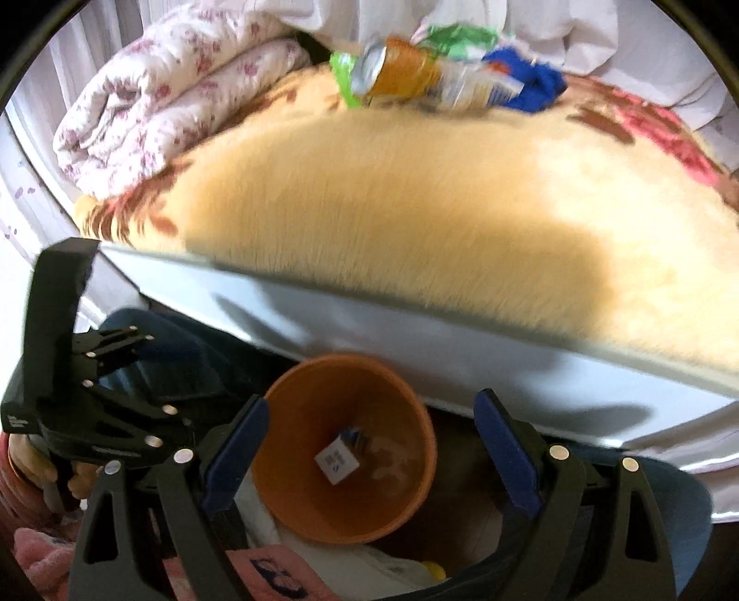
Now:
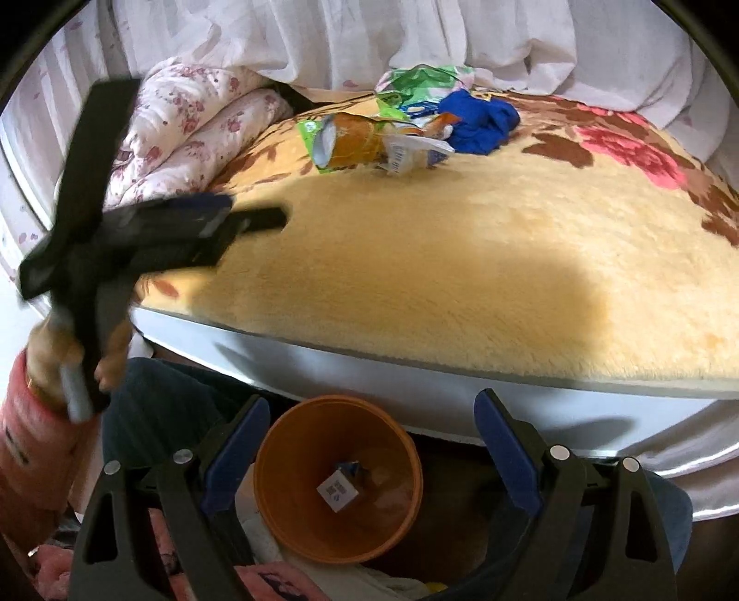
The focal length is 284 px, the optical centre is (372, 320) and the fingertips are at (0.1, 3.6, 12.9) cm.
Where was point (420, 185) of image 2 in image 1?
[468, 128]
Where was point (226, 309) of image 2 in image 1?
[232, 246]
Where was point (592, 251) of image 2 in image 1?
[633, 225]
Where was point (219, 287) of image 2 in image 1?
[227, 220]
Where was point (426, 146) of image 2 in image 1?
[488, 82]
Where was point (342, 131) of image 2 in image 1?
[392, 56]
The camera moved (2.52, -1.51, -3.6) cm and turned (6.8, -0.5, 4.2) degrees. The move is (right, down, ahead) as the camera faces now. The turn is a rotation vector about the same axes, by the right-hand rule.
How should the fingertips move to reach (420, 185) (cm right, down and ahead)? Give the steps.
In image 1: (468, 128)
Lens distortion: too large to triangulate
Depth ≈ 20.8 cm
Right of the camera ≈ 3.9 cm
Down from the camera ≈ -10.9 cm
Offset = (right, down, depth) - fingertips = (3.9, -10.9, 20.8) - (0.1, 3.6, 12.9) = (3.8, -14.5, 7.9) cm
Would the fingertips close on that exact spot? no
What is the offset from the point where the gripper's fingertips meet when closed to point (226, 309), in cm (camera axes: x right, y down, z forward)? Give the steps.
In image 1: (232, 246)
Lens distortion: too large to triangulate
Depth ≈ 22.8 cm
Right of the camera ≈ -13.0 cm
Down from the camera ≈ -1.0 cm
Offset = (right, down, depth) - fingertips = (-13.0, -1.0, 22.8) - (0.1, 3.6, 12.9) = (-13.1, -4.6, 9.9) cm
Would the fingertips close on that exact spot? no
